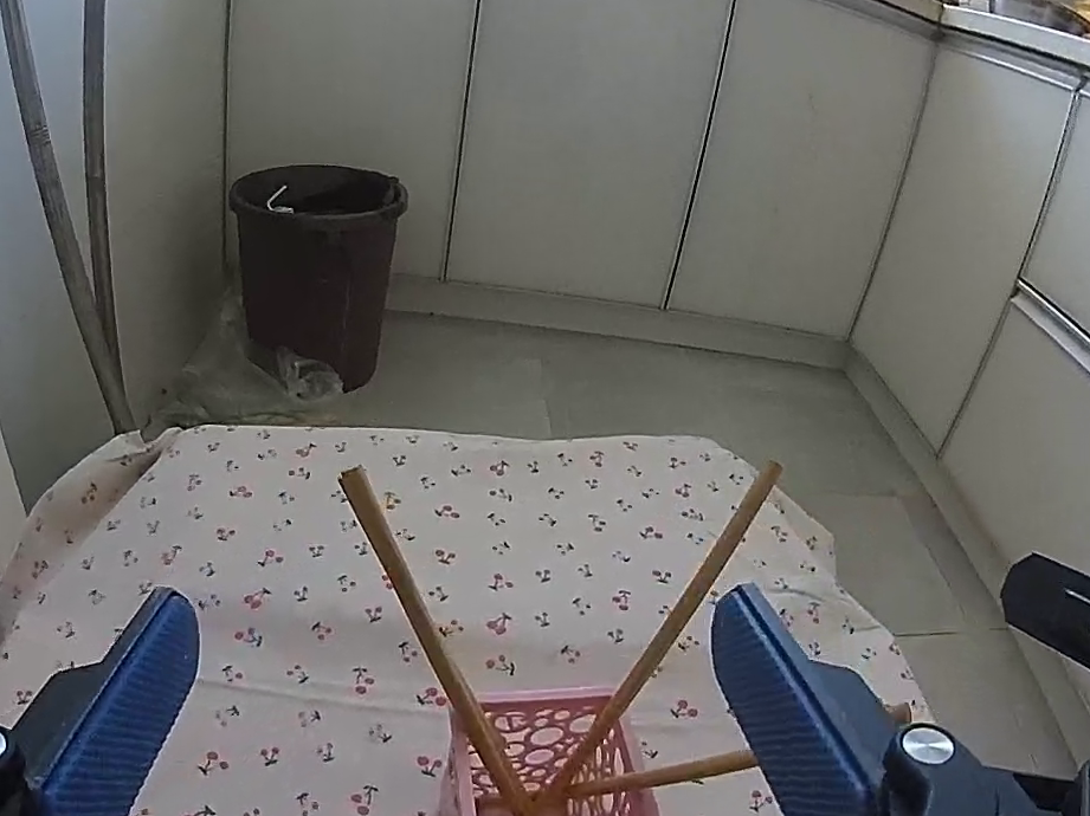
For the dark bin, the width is 216 millimetres.
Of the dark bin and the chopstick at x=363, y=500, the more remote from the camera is the dark bin.
